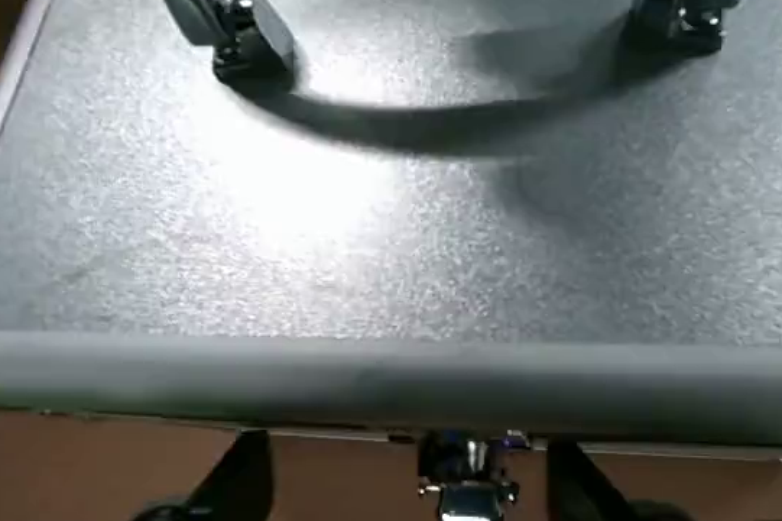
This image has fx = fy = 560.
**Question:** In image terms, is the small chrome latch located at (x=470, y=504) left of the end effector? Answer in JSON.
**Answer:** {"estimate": false}

